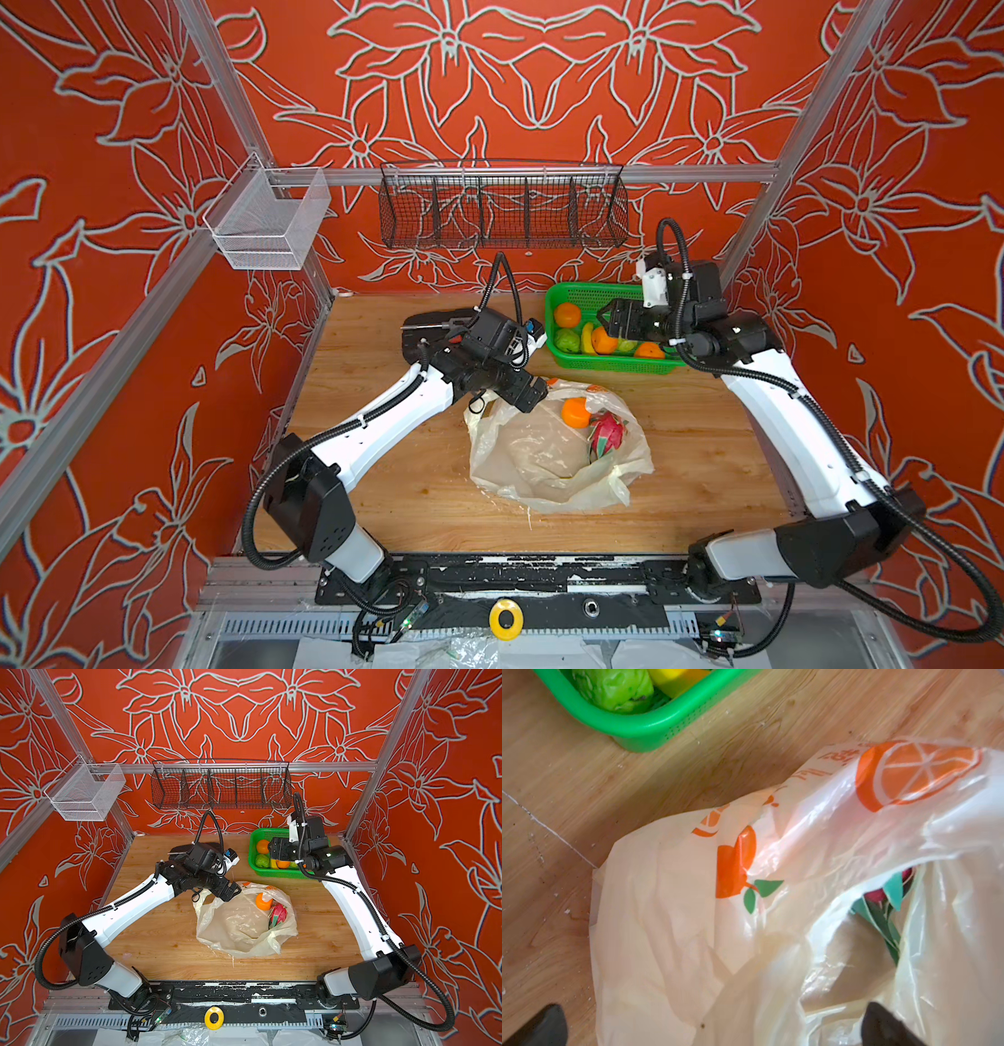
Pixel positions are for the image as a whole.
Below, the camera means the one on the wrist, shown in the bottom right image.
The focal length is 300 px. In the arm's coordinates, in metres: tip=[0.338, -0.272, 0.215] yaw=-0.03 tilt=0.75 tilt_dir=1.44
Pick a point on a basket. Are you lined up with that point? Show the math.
Basket: at (670, 722)
Going straight down, the gripper lands at: (688, 967)
Error right in the picture ≈ -0.019 m
Error up in the picture ≈ 0.174 m
Picture right, in the arm's axes = (cos(yaw), sin(yaw)) = (cos(-0.03), sin(-0.03)) = (1.000, -0.030)
Picture up, in the arm's axes = (-sin(yaw), cos(yaw)) = (0.030, 1.000)
Move = error right × picture right + error up × picture up = -0.019 × (1.000, -0.030) + 0.174 × (0.030, 1.000) = (-0.014, 0.175) m
Target = tip + move = (0.338, -0.272) + (-0.014, 0.175) = (0.324, -0.097) m
Length of the move = √((-0.014)² + 0.175²) = 0.176 m
Lined up (within 0.02 m)? 0.176 ≥ 0.02, so no
